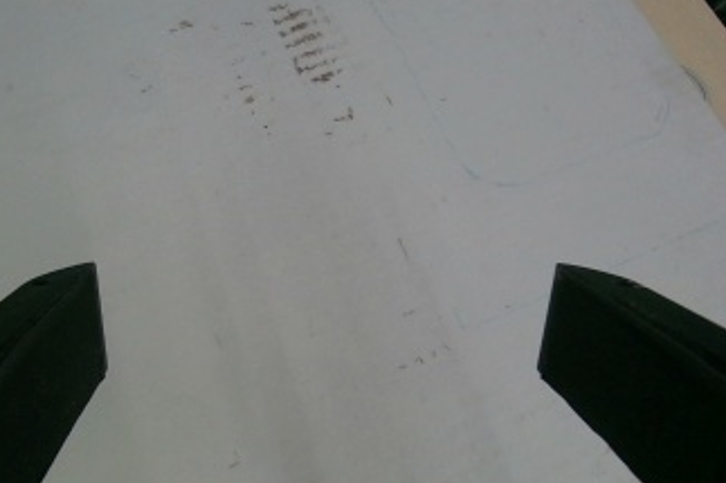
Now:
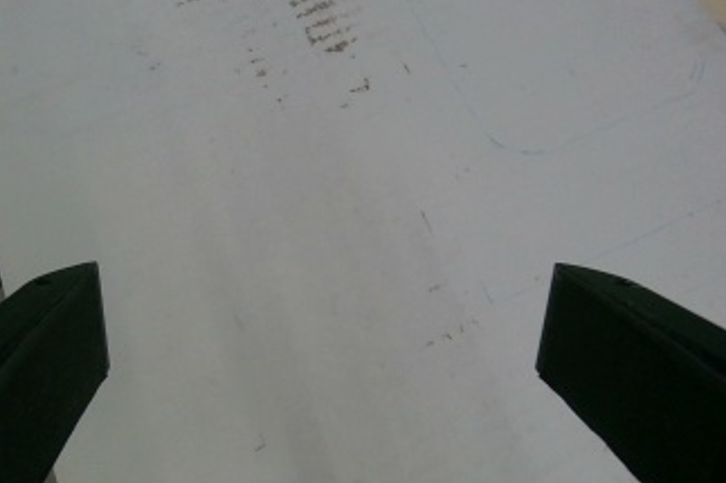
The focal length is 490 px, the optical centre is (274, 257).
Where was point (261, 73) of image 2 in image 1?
[249, 99]
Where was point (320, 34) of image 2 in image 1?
[307, 64]
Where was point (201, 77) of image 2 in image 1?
[190, 101]
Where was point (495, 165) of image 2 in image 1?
[471, 195]
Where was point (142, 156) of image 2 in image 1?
[130, 175]
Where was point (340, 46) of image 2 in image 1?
[326, 76]
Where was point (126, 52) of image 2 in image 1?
[119, 75]
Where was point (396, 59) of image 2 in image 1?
[379, 91]
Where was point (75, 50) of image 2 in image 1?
[69, 71]
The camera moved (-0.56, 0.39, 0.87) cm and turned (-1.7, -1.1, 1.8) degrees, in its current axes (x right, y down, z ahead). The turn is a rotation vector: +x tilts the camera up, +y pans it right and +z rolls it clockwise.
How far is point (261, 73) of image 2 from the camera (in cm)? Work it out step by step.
In image 1: (249, 99)
Lens distortion: small
With the camera's turn undone = (249, 99) rotated by (1.7, 1.1, -1.8) degrees = (253, 84)
Parallax in y = 84 − 73 = 11 px
Pixels from centre = 84 − 257 = -173 px
Depth = (focal length × move down − pixels from centre × move ahead) ÷ parallax = (490 × 0.39 − (-173) × 0.87) ÷ 11 = (191.1 − (-150.51)) ÷ 11 = 341.61 ÷ 11 = 31.1 cm
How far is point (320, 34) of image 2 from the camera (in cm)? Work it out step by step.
In image 1: (307, 64)
Lens distortion: small
With the camera's turn undone = (307, 64) rotated by (1.7, 1.1, -1.8) degrees = (311, 46)
Parallax in y = 46 − 34 = 12 px
Pixels from centre = 46 − 257 = -211 px
Depth = (focal length × move down − pixels from centre × move ahead) ÷ parallax = (490 × 0.39 − (-211) × 0.87) ÷ 12 = (191.1 − (-183.57)) ÷ 12 = 374.67 ÷ 12 = 31.2 cm
